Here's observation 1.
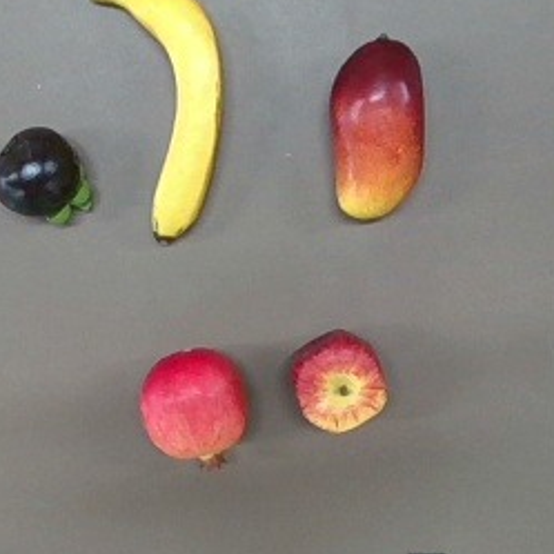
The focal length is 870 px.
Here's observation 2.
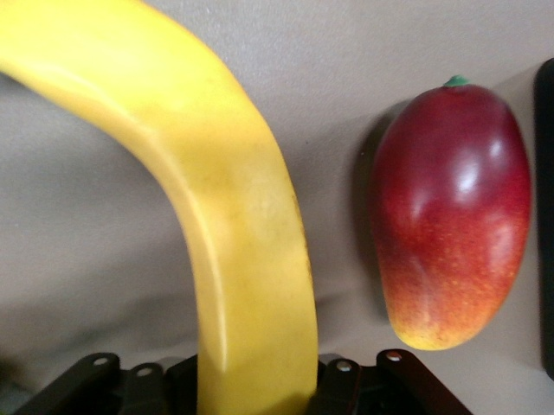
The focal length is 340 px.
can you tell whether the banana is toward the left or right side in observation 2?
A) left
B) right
A
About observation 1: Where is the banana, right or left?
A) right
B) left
B
